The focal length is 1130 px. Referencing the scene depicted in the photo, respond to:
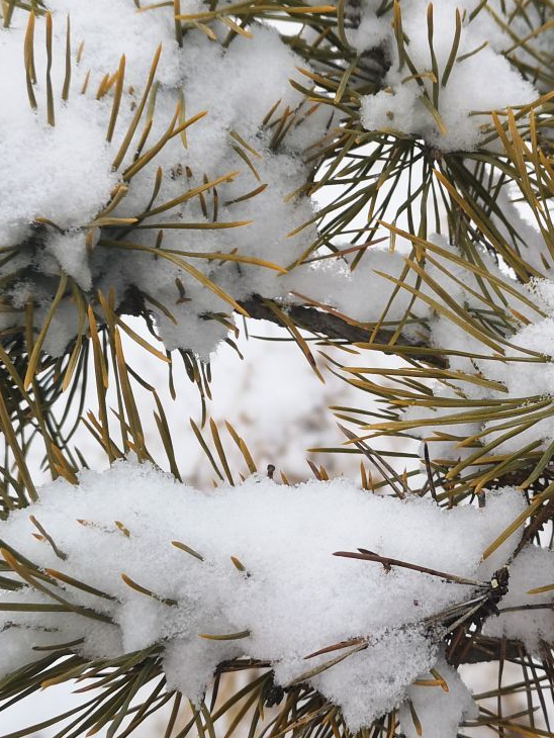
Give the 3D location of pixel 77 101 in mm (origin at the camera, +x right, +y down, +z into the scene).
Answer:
(-84, -114, 492)

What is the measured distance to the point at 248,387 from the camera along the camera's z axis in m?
1.77

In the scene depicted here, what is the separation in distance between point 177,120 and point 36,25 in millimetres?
75

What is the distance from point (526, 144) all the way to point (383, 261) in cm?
10

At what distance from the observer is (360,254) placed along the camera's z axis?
1.90 feet

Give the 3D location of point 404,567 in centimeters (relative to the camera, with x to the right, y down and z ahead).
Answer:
(5, 8, 47)

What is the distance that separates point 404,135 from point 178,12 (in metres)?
0.14

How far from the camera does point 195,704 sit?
1.56 feet

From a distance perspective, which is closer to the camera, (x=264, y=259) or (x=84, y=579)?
(x=84, y=579)

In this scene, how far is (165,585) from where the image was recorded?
48 cm

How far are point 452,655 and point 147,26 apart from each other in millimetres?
320

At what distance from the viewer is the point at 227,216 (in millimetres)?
540

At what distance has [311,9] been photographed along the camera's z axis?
55 cm

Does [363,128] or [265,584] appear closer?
[265,584]

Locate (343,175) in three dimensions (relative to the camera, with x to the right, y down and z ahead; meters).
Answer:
(0.04, -0.10, 0.59)

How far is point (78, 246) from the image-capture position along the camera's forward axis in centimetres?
48

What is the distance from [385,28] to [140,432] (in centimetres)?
24

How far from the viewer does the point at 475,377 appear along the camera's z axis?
0.46 meters

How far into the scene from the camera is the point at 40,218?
466 millimetres

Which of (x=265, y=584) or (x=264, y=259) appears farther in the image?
(x=264, y=259)

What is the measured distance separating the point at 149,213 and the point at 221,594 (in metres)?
0.16
